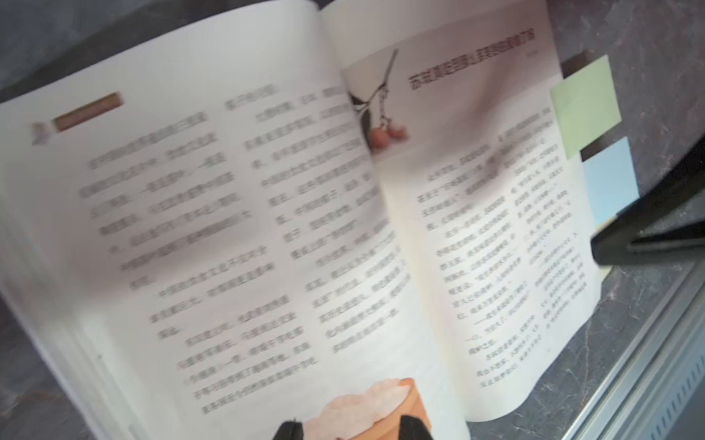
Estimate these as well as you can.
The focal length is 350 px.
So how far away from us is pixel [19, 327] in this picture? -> Estimated at 15 centimetres.
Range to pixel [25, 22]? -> Looks like 15 centimetres.
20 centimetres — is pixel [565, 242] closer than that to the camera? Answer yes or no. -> no
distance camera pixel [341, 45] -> Maybe 19 centimetres.
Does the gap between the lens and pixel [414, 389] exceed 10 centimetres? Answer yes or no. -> yes
